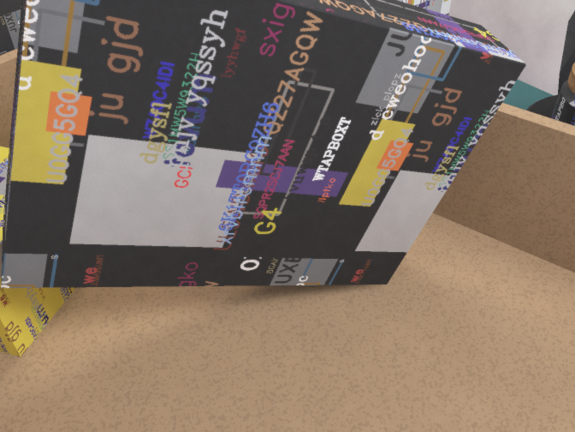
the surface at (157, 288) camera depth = 0.453 metres
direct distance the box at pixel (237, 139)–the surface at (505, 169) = 0.237 metres
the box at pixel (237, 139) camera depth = 0.313 metres
